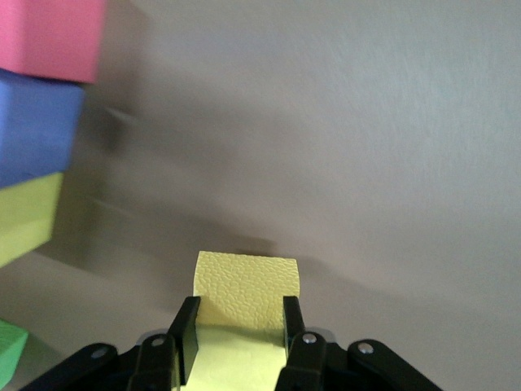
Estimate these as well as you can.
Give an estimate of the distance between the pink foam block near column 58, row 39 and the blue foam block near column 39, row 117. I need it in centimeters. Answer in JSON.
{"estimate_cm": 4.5}

